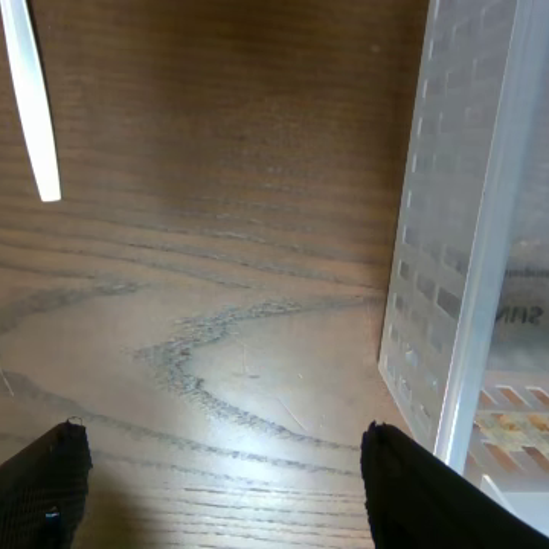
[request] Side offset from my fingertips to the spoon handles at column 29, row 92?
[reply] Left 7.3 centimetres
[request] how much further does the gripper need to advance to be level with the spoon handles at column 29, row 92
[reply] Around 13.0 centimetres
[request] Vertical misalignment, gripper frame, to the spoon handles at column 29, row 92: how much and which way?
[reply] Up 5.2 centimetres
